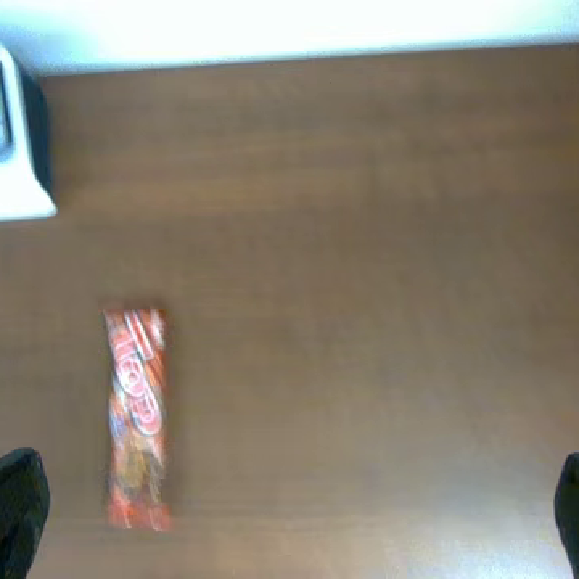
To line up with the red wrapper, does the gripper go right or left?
left
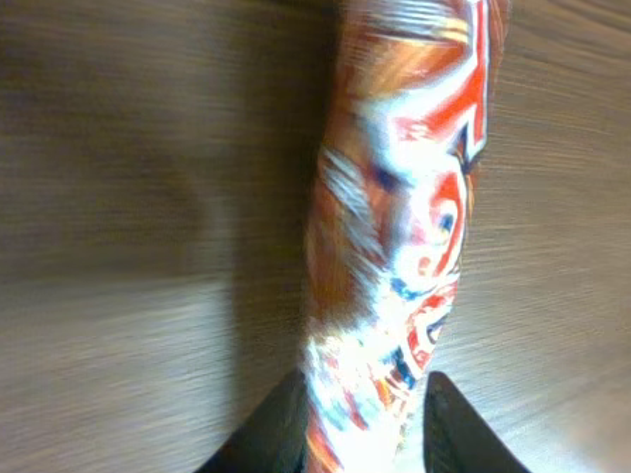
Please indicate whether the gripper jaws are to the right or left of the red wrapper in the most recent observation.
left
